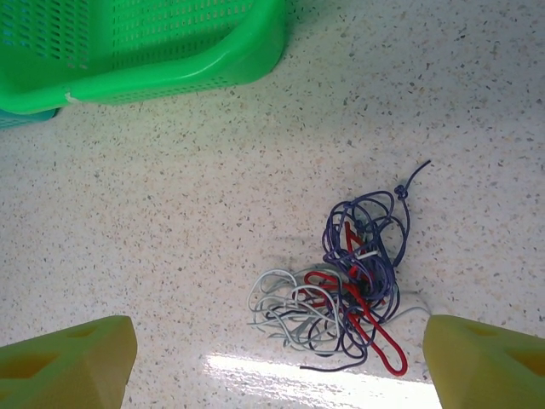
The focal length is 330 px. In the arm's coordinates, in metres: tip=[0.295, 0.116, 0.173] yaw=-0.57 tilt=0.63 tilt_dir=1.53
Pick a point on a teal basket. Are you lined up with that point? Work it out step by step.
Teal basket: pixel (8, 119)
Going straight down, the gripper lands at: (351, 273)
Error right in the picture ≈ -0.322 m
Error up in the picture ≈ 0.141 m
Picture right, in the arm's axes = (cos(yaw), sin(yaw)) = (cos(-0.57), sin(-0.57)) = (0.842, -0.540)
Picture up, in the arm's axes = (-sin(yaw), cos(yaw)) = (0.540, 0.842)
Move = error right · picture right + error up · picture up = -0.322 · (0.842, -0.540) + 0.141 · (0.540, 0.842) = (-0.195, 0.293) m
New position = tip + move = (0.295, 0.116) + (-0.195, 0.293) = (0.100, 0.409) m
Distance to move = √((-0.195)² + 0.293²) = 0.352 m
Lined up (within 0.02 m)? 0.352 ≥ 0.02, so no
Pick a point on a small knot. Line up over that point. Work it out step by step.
Small knot: pixel (400, 191)
Going straight down, the gripper lands at: (351, 273)
Error right in the picture ≈ 0.034 m
Error up in the picture ≈ 0.056 m
Picture right, in the arm's axes = (cos(yaw), sin(yaw)) = (cos(-0.57), sin(-0.57)) = (0.842, -0.540)
Picture up, in the arm's axes = (-sin(yaw), cos(yaw)) = (0.540, 0.842)
Move = error right · picture right + error up · picture up = 0.034 · (0.842, -0.540) + 0.056 · (0.540, 0.842) = (0.059, 0.029) m
New position = tip + move = (0.295, 0.116) + (0.059, 0.029) = (0.354, 0.145) m
Distance to move = √(0.059² + 0.029²) = 0.066 m
Lined up to begin with (within 0.02 m)? 0.066 ≥ 0.02, so no
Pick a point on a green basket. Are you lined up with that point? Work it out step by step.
Green basket: pixel (103, 51)
Going straight down, the gripper lands at: (351, 273)
Error right in the picture ≈ -0.239 m
Error up in the picture ≈ 0.210 m
Picture right, in the arm's axes = (cos(yaw), sin(yaw)) = (cos(-0.57), sin(-0.57)) = (0.842, -0.540)
Picture up, in the arm's axes = (-sin(yaw), cos(yaw)) = (0.540, 0.842)
Move = error right · picture right + error up · picture up = -0.239 · (0.842, -0.540) + 0.210 · (0.540, 0.842) = (-0.088, 0.306) m
New position = tip + move = (0.295, 0.116) + (-0.088, 0.306) = (0.207, 0.422) m
Distance to move = √((-0.088)² + 0.306²) = 0.318 m
Lined up (within 0.02 m)? 0.318 ≥ 0.02, so no
